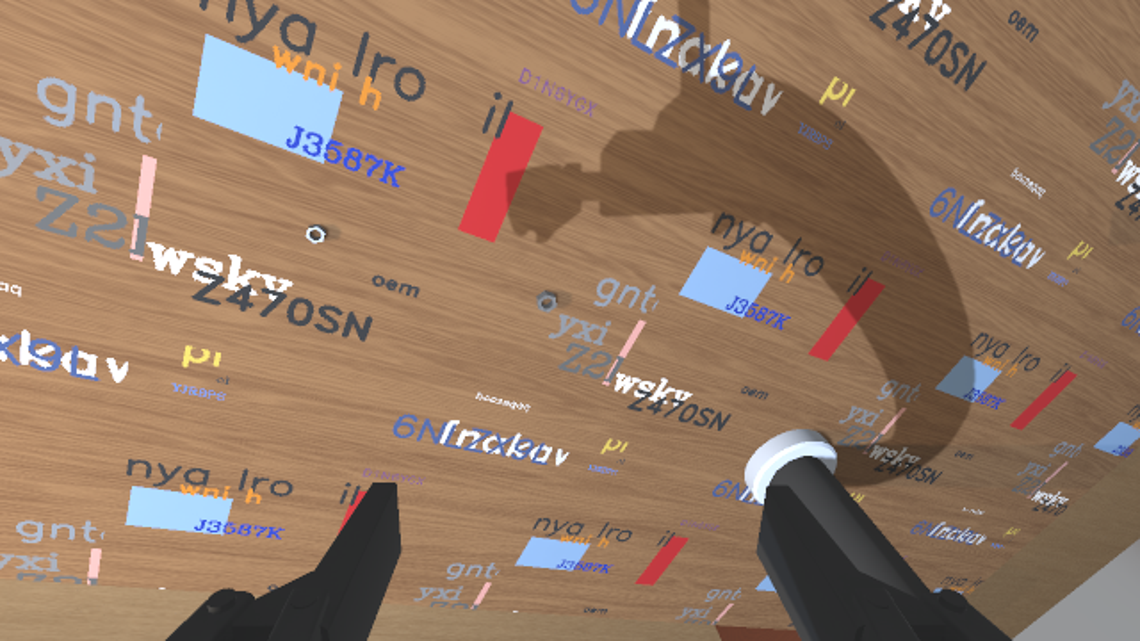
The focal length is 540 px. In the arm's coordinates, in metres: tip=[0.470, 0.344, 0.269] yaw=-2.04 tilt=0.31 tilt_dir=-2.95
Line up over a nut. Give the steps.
Nut: pixel (545, 296)
Going straight down, the gripper lands at: (494, 217)
Offset right in the picture ≈ 0.033 m
Offset up in the picture ≈ -0.057 m
Picture right, in the arm's axes = (cos(yaw), sin(yaw)) = (cos(-2.04), sin(-2.04)) = (-0.452, -0.892)
Picture up, in the arm's axes = (-sin(yaw), cos(yaw)) = (0.892, -0.452)
Move = offset right × picture right + offset up × picture up = 0.033 × (-0.452, -0.892) + (-0.057) × (0.892, -0.452) = (-0.066, -0.004) m
Target = tip + move = (0.470, 0.344) + (-0.066, -0.004) = (0.404, 0.340) m
Distance to move = √((-0.066)² + (-0.004)²) = 0.066 m
Lined up before moving (within 0.02 m)? 0.066 ≥ 0.02, so no
